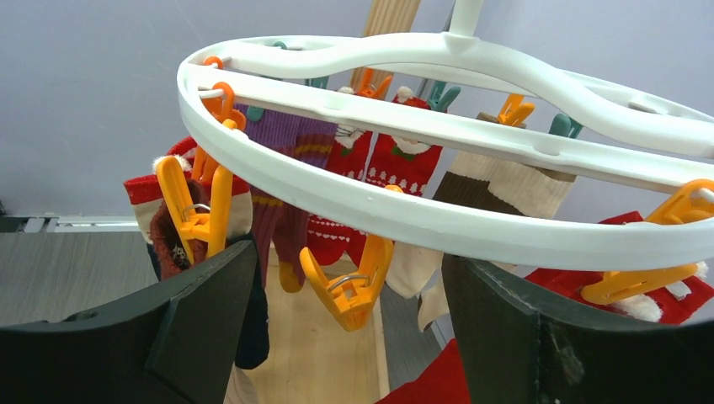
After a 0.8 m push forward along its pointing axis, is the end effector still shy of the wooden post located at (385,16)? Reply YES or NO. NO.
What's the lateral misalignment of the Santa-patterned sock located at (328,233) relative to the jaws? 0.029 m left.
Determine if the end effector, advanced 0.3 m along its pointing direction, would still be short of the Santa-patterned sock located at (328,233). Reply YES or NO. NO.
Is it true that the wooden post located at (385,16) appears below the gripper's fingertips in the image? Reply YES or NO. NO.
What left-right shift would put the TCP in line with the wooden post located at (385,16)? 0.038 m right.
